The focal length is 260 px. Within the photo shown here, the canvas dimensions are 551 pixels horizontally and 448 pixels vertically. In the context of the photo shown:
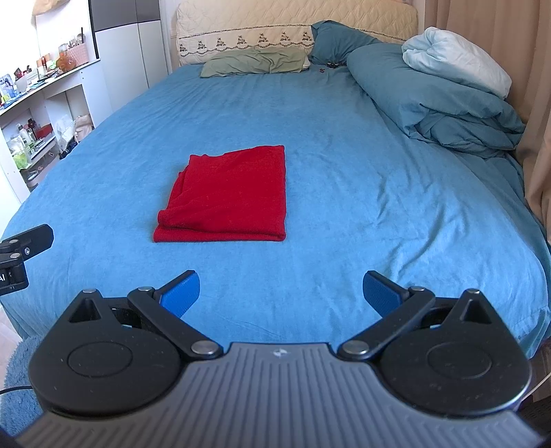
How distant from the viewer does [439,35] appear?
1.678 feet

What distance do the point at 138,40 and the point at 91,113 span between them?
28.07 inches

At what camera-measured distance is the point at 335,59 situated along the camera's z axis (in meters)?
1.45

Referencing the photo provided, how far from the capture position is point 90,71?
33.28 inches

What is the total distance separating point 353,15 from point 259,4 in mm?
682

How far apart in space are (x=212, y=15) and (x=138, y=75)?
0.71 meters

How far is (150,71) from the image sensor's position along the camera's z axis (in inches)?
56.82

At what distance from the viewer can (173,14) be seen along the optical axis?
54.55 inches

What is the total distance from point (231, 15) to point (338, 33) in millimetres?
783

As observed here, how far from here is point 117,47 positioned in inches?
39.27

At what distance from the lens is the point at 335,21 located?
1381mm

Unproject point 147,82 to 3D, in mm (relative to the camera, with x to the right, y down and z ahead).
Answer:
(-951, -981, 1434)

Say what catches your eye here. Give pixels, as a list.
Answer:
- curtain (537, 103)

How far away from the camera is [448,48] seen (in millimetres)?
510

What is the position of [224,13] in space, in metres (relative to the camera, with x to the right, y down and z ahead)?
(-0.423, -1.522, 1.378)
